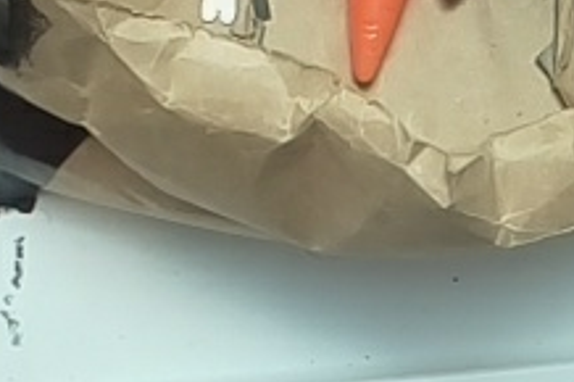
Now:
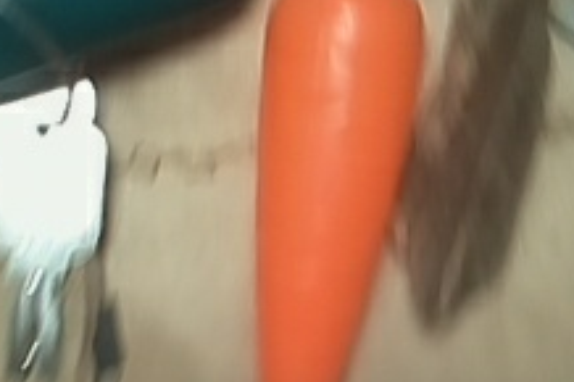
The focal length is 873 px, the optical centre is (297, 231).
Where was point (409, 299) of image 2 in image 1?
out of view
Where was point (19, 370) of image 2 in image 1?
[208, 17]
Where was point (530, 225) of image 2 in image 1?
out of view
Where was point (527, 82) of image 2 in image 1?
out of view
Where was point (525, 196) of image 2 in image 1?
out of view
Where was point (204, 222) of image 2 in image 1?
out of view
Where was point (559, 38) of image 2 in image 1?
out of view
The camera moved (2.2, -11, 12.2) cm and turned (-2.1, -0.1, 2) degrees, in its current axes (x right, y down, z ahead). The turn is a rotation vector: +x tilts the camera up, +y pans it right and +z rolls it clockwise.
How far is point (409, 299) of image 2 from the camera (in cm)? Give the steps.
Match in image 1: out of view, so can't triangulate
Depth ≈ 17.3 cm
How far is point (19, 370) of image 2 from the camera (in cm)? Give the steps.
Match in image 1: (208, 17)
Lens distortion: small
Corrected for the turn = (208, 17) rotated by (2.1, 0.1, -2) degrees = (201, -14)
Shift in y = -14 - 370 = -384 px
Pixels from centre = -14 - 231 = -245 px
Depth = (focal length * move down - pixels from centre * move ahead) / shift = (873 * (-11) - (-245) * 12.2) / (-384) = (-9603 - (-2989)) / (-384) = -6614 / (-384) = 17.2 cm
